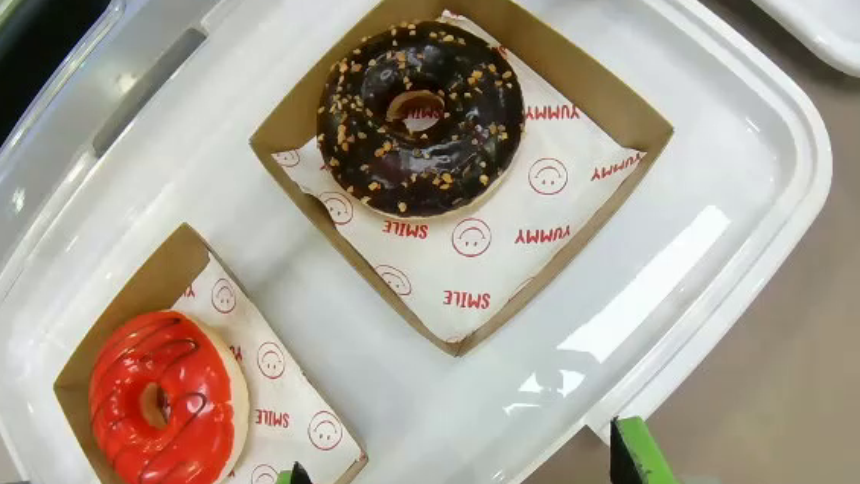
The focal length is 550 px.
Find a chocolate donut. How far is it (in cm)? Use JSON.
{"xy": [407, 174], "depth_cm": 22.5}
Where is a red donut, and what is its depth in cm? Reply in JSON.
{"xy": [169, 399], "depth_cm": 23.8}
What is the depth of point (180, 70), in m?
0.288
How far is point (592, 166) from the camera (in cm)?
23.5
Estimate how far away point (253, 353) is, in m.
0.264
